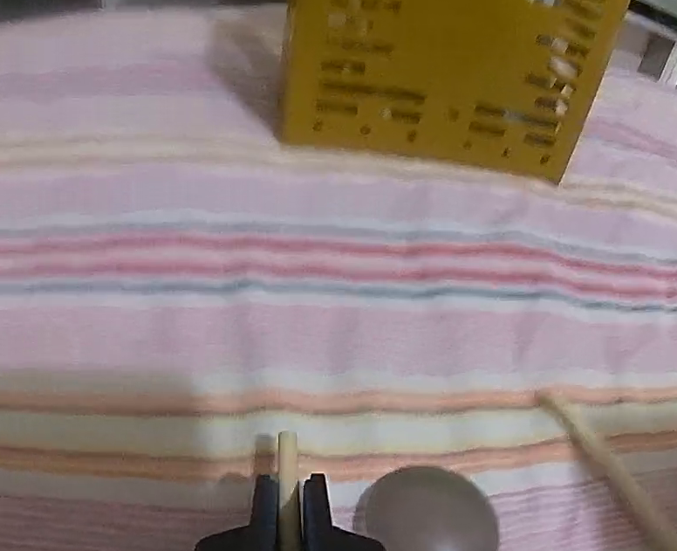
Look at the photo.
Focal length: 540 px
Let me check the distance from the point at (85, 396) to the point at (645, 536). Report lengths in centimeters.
17.7 cm
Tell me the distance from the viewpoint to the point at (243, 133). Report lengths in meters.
0.249 m
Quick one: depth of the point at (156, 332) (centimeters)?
15.9 cm
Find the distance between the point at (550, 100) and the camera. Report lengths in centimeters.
24.3 cm
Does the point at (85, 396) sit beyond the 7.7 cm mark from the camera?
yep
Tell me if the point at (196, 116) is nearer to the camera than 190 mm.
nope
